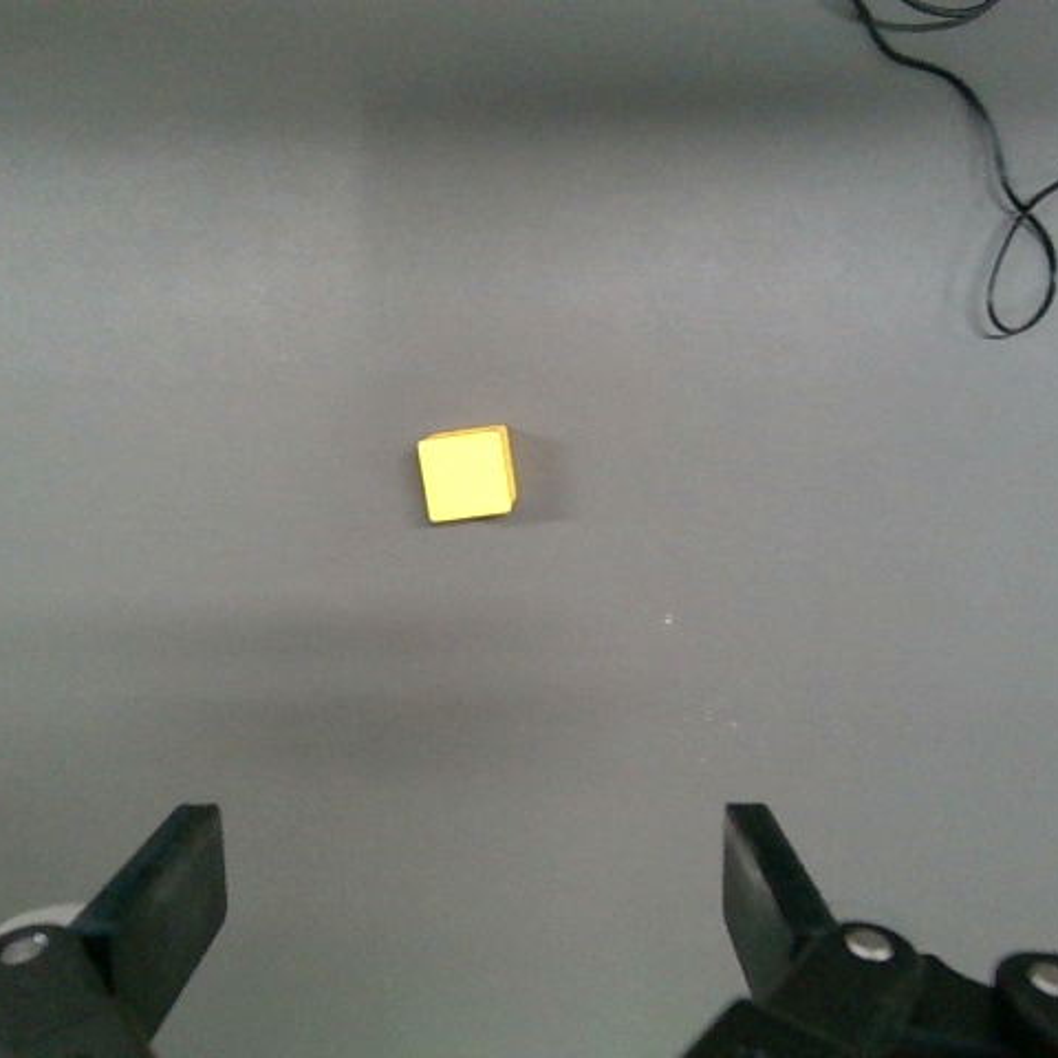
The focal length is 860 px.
In reality, the block is two inches wide.
Along the camera's viewing axis, the block is twenty inches out.
